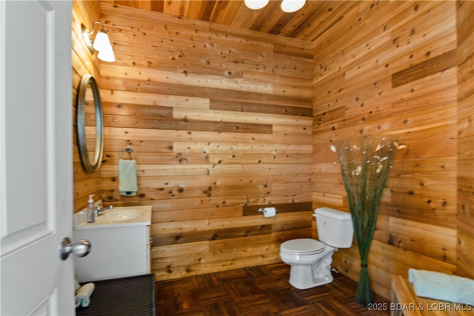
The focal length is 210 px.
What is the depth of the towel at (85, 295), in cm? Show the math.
Edge pixels: (90, 282), (82, 307)
True size ≈ 14.5 cm
Size in the image = √((90 − 82)² + (307 − 282)²) = 26 px
Distance = focal length × true size ÷ size in the image = 210 × 14.5 ÷ 26 = 117.1 cm
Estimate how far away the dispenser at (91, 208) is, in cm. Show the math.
Edge pixels: (90, 194), (91, 222)
True size ≈ 20.3 cm
Size in the image = √((91 − 90)² + (222 − 194)²) = 28 px
Distance = focal length × true size ÷ size in the image = 210 × 20.3 ÷ 28 = 152.2 cm
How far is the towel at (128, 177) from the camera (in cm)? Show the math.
Edge pixels: (128, 160), (128, 196)
True size ≈ 35.9 cm
Size in the image = 196 − 160 = 36 px
Distance = focal length × true size ÷ size in the image = 210 × 35.9 ÷ 36 = 209.4 cm
